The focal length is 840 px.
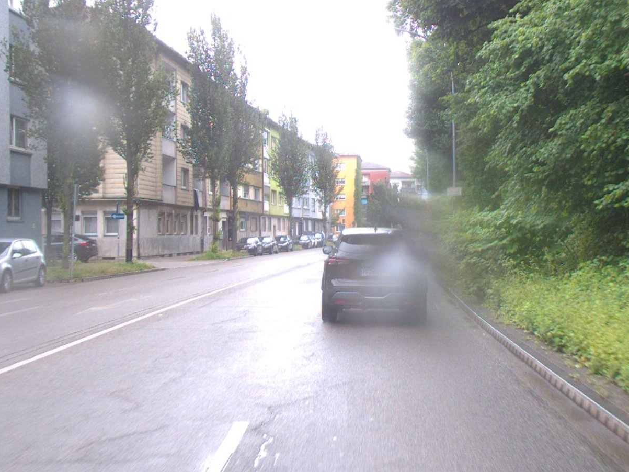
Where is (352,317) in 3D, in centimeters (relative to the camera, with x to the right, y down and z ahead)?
(61, 124, 1353)

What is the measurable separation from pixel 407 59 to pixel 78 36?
780 inches

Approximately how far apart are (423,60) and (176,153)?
74.8ft

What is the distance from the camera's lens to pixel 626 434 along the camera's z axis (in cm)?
634

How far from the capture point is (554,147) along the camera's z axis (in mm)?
14112

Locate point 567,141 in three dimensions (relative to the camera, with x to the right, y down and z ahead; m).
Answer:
(4.29, -1.53, 14.03)

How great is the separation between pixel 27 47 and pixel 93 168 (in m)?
11.9

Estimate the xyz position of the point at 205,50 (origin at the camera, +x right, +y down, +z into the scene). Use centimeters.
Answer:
(-687, -1113, 5385)

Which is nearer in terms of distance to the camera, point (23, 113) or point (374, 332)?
point (374, 332)

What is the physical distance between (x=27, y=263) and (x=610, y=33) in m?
18.4

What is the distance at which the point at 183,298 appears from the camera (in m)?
19.8

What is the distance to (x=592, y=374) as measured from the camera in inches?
328

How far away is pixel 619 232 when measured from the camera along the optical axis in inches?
680

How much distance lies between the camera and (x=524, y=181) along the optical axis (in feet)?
58.2

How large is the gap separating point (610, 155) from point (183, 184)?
162ft

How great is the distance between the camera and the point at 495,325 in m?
13.0

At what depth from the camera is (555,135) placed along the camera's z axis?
15868mm

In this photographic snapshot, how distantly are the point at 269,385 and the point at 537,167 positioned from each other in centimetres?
841

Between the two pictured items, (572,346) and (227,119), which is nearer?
(572,346)

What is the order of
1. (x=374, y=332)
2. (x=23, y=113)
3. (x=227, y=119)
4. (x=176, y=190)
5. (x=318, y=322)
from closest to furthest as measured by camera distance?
(x=374, y=332), (x=318, y=322), (x=23, y=113), (x=227, y=119), (x=176, y=190)

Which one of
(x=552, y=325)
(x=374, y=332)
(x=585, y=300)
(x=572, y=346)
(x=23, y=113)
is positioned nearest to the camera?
(x=572, y=346)

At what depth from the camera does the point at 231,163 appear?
5949cm

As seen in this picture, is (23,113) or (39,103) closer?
(39,103)
